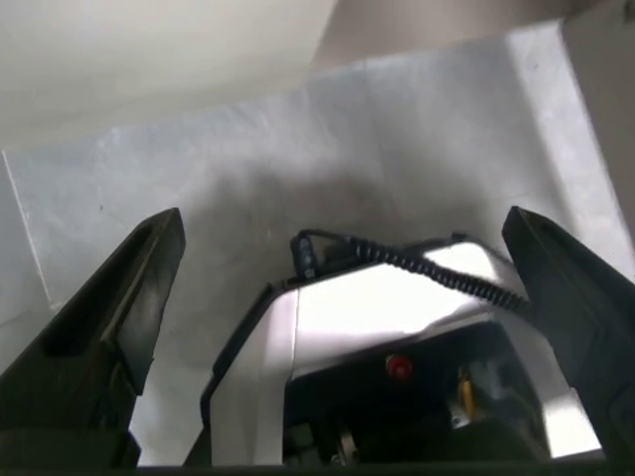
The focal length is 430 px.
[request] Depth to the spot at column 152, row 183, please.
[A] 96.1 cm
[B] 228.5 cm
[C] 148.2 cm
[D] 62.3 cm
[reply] [D]
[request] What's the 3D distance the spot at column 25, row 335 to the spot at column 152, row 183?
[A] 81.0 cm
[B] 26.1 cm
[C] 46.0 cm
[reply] [B]
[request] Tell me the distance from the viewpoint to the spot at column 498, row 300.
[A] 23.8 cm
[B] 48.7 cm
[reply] [B]
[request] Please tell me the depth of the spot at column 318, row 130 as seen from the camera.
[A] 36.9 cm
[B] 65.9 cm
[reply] [B]
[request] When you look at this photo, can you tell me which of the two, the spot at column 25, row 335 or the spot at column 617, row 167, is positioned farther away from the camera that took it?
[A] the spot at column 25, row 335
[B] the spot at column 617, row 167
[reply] [B]
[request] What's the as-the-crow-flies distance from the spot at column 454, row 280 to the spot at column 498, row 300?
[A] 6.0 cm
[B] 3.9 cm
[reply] [A]
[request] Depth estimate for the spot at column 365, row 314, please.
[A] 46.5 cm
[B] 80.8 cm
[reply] [A]
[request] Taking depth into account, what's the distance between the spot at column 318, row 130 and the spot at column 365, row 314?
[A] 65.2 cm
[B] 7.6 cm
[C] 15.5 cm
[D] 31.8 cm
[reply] [D]
